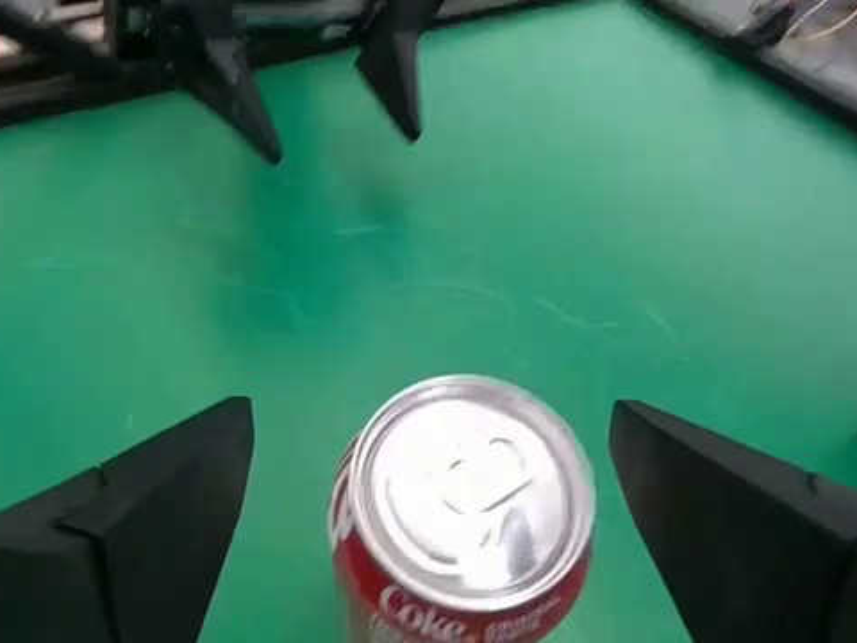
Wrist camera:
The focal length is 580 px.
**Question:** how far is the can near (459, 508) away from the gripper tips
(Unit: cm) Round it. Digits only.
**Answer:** 2

